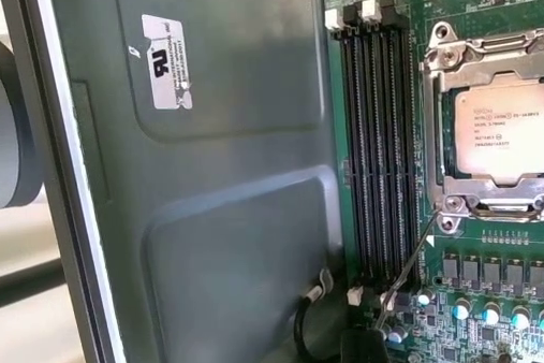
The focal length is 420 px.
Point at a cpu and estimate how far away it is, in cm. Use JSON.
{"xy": [505, 128], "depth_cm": 19.0}
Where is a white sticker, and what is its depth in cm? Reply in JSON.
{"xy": [165, 58], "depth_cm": 14.6}
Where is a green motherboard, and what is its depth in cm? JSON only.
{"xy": [493, 306], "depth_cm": 21.8}
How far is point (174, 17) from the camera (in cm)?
14.8
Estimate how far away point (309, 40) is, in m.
0.222
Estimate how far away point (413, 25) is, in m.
0.207
